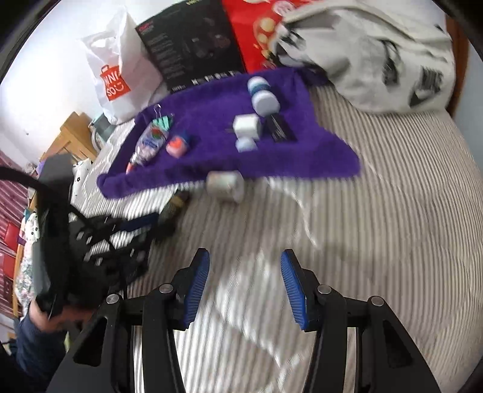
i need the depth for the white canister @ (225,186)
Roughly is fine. 18 centimeters
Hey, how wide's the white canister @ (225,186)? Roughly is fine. 4 centimeters
